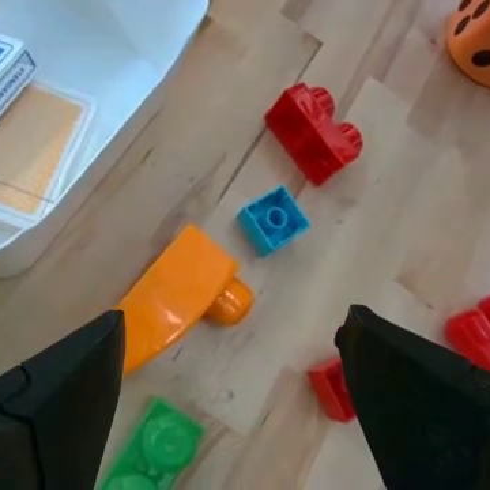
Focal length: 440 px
### From the camera's view, to catch the orange block at <183, 291> before it topples sideways into the blue block at <271, 221>, put the support on its left or right side?
Right

### If a person has spotted the orange block at <183, 291>, is looking rightward in the picture the right advice for finding the blue block at <271, 221>?
Yes

